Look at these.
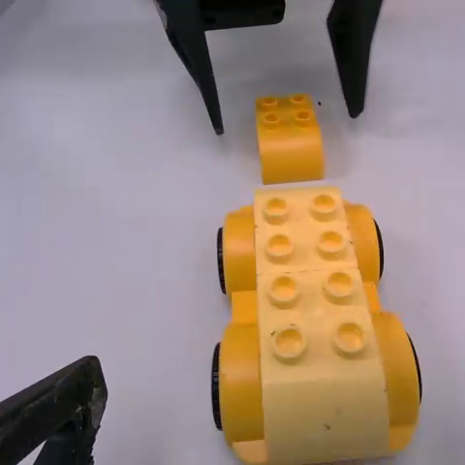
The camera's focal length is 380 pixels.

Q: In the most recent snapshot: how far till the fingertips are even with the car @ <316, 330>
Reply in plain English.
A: For the fingertips to be even with the car @ <316, 330>, the arm must advance 1.2 cm.
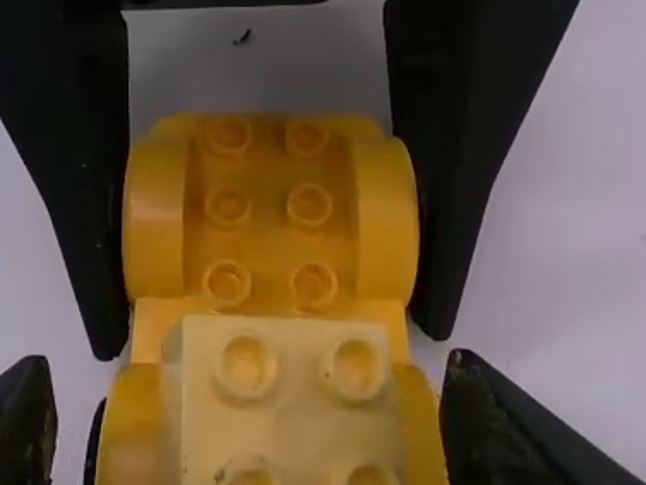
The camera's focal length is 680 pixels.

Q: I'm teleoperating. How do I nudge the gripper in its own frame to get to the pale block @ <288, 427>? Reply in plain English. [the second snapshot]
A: Relative to the gripper's fingertips, the pale block @ <288, 427> is positioned 0.5 cm right, 0.0 cm down and 0.6 cm back.
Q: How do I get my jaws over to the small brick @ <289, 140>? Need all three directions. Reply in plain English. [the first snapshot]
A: For the jaws to reach the small brick @ <289, 140>, they need to travel 0.1 cm left, 3.3 cm up and 11.9 cm forward.
